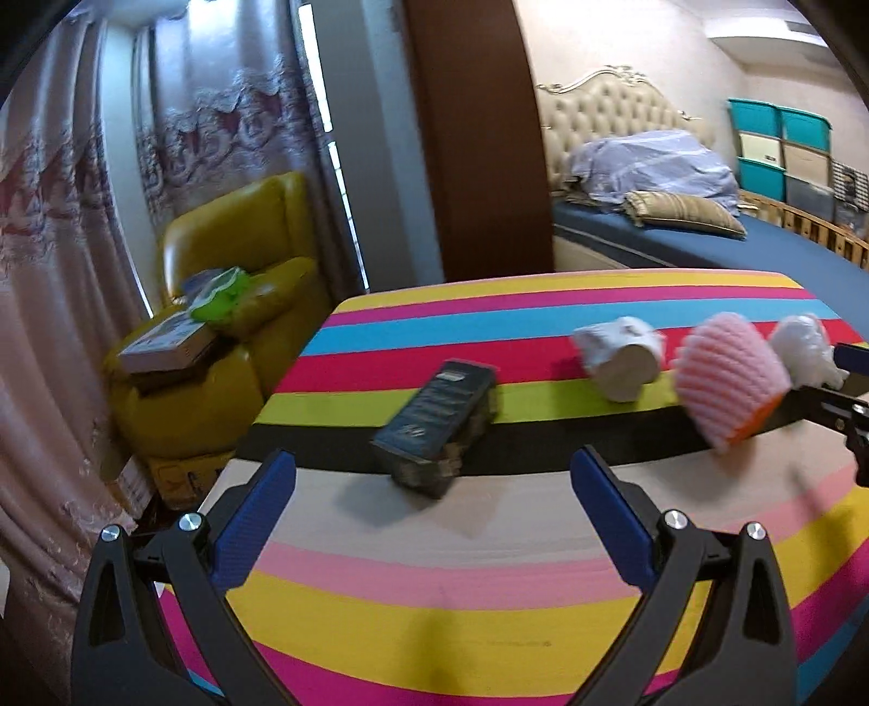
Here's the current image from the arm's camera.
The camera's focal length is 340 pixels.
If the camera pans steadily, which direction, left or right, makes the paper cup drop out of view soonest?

Left.

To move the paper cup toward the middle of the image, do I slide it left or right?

Left.

